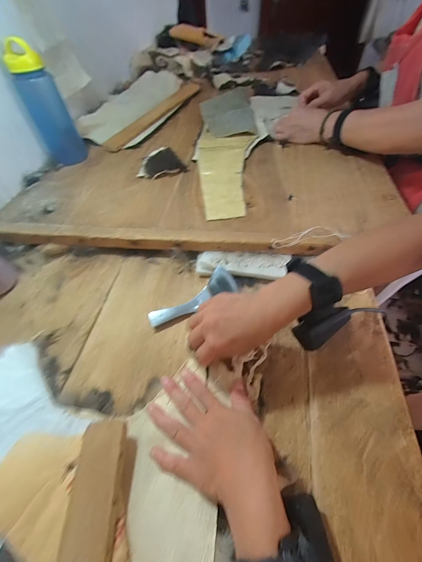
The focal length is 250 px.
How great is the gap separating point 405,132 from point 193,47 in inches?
43.47

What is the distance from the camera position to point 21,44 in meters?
0.47

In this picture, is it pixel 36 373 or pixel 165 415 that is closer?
pixel 165 415

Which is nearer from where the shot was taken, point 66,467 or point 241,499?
point 241,499

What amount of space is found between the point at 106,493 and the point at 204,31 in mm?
1503

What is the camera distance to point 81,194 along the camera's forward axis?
54.6cm

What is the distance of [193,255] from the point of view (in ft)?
1.45

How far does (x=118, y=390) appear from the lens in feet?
1.07

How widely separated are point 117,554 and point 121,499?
0.121ft

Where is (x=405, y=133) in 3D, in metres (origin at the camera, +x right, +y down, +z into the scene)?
(0.324, -0.246, 0.416)

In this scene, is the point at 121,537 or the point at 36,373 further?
the point at 36,373

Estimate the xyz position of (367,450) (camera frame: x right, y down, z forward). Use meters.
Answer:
(0.165, 0.178, 0.267)

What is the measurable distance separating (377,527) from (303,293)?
22.2cm

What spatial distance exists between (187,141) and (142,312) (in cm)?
47.4

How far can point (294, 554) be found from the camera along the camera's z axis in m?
0.17

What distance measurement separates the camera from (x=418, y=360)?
1203 millimetres

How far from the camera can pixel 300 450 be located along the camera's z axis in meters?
0.27

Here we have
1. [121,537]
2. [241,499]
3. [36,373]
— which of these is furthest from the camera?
[36,373]

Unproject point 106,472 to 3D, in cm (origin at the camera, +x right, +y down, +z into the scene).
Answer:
(-10.1, 18.5, 25.1)

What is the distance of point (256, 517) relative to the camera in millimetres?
193

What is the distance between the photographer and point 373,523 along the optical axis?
0.766 ft

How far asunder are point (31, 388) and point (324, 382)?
36.8 centimetres

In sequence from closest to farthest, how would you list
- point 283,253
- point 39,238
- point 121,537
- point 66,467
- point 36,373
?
point 121,537
point 66,467
point 36,373
point 283,253
point 39,238
